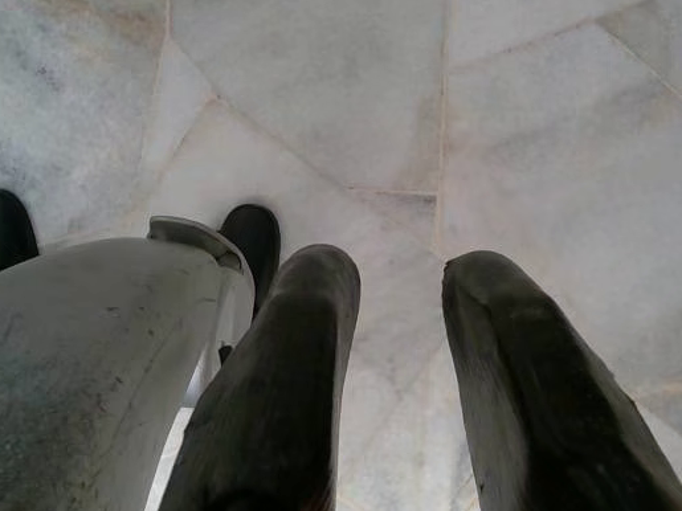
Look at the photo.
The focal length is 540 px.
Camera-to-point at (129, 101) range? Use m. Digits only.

0.607

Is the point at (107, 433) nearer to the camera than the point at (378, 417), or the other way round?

point at (107, 433)

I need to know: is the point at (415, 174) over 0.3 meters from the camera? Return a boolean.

True

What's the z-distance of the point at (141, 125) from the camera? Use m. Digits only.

0.612

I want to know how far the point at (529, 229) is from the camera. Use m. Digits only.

0.662

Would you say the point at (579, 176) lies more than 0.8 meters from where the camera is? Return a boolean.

False

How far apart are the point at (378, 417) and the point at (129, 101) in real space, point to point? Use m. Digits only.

0.488

